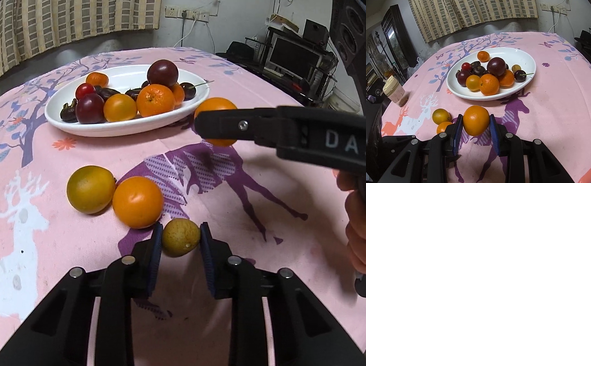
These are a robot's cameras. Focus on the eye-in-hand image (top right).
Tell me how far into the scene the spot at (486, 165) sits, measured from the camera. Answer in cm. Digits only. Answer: 12.0
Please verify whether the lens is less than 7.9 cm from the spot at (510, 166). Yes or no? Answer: Yes.
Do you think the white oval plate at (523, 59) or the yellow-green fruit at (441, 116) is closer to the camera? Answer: yellow-green fruit
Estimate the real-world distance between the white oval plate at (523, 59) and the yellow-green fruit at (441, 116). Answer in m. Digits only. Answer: 0.280
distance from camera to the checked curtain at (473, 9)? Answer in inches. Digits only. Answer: 26.7
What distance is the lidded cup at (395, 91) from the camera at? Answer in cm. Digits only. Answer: 27.2
